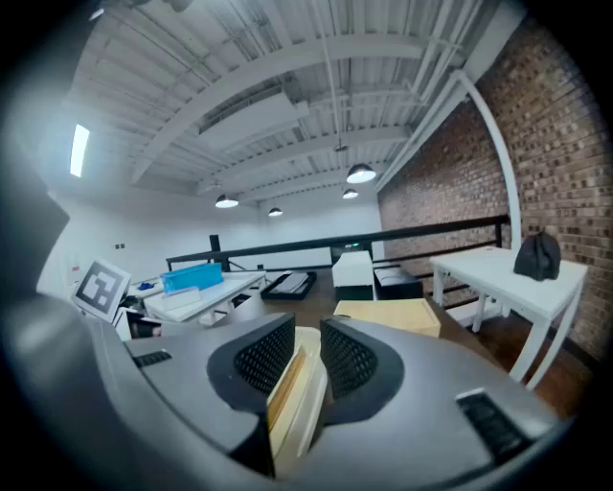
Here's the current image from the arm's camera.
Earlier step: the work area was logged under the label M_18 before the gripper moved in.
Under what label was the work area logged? The work area was logged under the label M_18.
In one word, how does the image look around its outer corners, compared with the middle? Dark
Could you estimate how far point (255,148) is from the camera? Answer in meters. 2.70 m
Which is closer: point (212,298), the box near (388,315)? The box near (388,315)
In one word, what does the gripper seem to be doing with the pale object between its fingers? Grasping
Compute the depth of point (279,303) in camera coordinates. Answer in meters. 0.60 m
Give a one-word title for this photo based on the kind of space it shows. Loft
